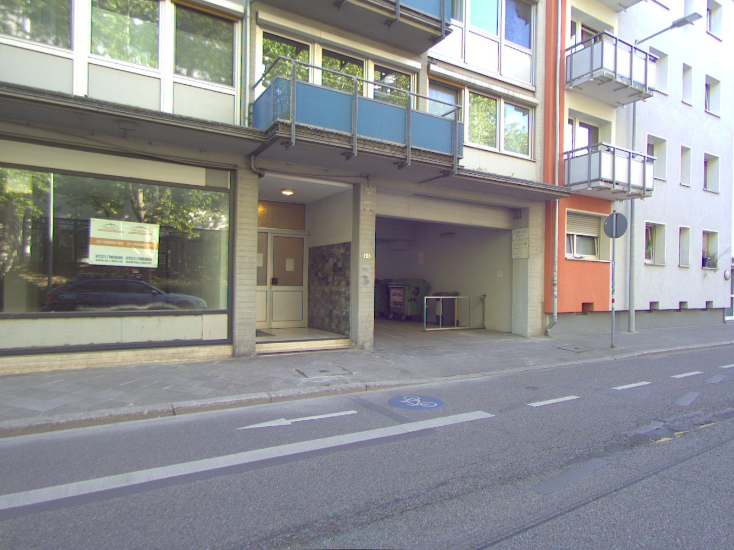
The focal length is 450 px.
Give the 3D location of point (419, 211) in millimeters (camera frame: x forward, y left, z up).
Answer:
(10987, -1257, 1494)

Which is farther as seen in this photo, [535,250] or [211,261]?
[535,250]

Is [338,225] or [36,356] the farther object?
[338,225]

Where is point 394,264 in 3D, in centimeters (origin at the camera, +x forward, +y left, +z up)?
(1765, -107, 40)

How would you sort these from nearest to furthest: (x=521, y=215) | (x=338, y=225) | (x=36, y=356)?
(x=36, y=356)
(x=338, y=225)
(x=521, y=215)

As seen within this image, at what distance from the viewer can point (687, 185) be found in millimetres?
16370

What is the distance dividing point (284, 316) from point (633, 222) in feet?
37.4

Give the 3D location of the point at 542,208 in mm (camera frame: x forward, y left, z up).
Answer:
(12483, -4811, 1756)

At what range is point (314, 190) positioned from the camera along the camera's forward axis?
34.3ft

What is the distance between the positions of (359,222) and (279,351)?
3.03 meters

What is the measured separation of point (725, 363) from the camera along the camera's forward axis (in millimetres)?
8962

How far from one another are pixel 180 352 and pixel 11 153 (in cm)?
378

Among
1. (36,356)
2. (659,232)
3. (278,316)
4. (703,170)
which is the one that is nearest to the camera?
(36,356)

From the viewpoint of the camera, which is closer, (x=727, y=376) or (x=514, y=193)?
(x=727, y=376)

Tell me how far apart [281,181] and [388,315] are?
7752 millimetres

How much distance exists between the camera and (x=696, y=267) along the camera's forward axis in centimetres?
1676

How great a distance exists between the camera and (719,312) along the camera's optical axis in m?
18.1

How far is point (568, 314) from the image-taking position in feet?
43.2

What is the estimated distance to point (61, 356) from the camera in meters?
6.81

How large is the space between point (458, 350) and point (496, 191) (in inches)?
172

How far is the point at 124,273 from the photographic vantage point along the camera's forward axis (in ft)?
64.0

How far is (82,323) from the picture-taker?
7.00 metres

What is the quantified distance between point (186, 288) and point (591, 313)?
11703 millimetres
